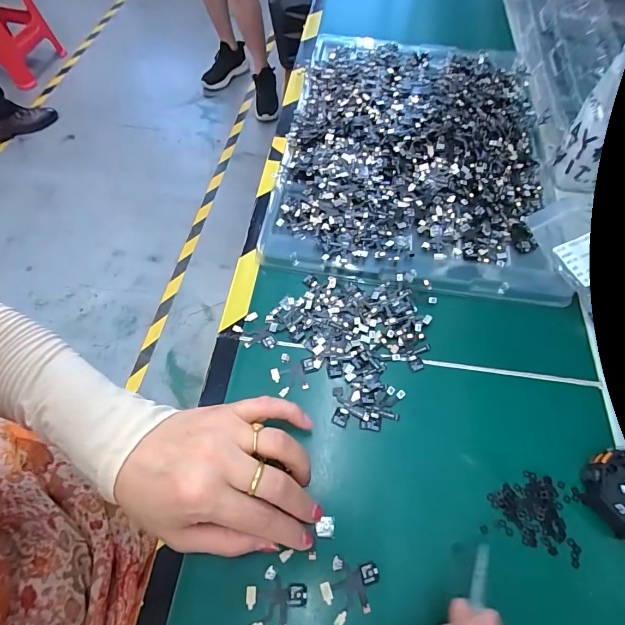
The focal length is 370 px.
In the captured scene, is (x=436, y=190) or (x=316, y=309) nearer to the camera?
(x=316, y=309)

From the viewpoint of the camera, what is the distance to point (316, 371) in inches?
11.24

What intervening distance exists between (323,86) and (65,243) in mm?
1266

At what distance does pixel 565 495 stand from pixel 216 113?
2138mm

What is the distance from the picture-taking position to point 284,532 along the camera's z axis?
0.214 metres

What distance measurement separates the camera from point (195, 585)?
0.220m

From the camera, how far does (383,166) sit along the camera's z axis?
0.370m

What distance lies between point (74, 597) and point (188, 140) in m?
1.774

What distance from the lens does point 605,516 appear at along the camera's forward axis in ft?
0.784

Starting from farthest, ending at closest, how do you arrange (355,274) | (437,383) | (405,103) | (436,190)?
(405,103) → (436,190) → (355,274) → (437,383)

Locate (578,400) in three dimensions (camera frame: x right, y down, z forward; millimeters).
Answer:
(198, 65, 274)

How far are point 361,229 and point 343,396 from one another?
154 mm

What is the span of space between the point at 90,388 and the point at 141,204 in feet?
4.529

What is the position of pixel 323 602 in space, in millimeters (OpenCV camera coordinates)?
(6, 171, 218)

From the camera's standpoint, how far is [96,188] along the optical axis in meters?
1.484

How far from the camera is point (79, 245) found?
1321 mm

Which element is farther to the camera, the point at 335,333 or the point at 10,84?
the point at 10,84

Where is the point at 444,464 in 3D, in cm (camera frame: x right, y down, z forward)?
(9.2, 10.6, 25.7)

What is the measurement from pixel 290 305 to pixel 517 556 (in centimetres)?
23.1

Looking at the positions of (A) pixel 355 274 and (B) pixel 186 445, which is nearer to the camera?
(B) pixel 186 445

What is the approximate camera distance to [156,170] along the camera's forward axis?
64.23 inches

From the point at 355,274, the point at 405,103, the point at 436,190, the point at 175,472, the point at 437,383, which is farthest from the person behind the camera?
the point at 405,103

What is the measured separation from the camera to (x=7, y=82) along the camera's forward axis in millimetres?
1755
